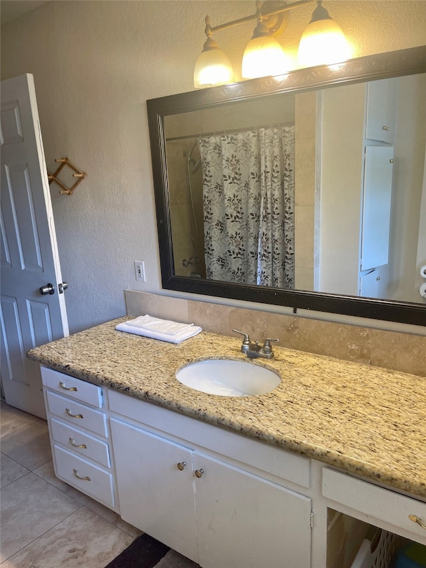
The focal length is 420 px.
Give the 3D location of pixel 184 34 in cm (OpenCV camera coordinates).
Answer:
(-12, -107, 178)

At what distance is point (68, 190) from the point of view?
2430mm

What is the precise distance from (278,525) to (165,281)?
4.01 feet

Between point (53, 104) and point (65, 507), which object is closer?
point (65, 507)

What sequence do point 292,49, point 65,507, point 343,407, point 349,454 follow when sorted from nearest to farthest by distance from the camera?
point 349,454
point 343,407
point 292,49
point 65,507

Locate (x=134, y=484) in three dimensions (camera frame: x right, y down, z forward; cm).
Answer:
(-31, 80, 166)

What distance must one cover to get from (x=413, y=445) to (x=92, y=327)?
1.74m

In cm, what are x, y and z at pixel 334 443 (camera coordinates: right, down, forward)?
(32, 43, 111)

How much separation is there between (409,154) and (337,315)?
0.63 metres

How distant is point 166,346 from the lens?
1856 mm

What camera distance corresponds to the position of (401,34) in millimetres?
1330

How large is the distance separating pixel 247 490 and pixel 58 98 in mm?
2214

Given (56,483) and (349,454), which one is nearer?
(349,454)

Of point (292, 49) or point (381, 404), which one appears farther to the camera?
point (292, 49)

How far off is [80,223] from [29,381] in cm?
111

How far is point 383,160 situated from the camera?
4.71ft

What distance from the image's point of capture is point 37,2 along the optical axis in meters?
2.20

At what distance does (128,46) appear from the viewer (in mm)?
1968

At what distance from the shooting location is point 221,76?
166cm

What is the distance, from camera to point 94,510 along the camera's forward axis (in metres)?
1.98

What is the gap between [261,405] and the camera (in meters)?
1.33

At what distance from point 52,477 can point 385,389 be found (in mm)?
1796

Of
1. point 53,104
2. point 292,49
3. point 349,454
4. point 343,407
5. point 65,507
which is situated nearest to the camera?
point 349,454
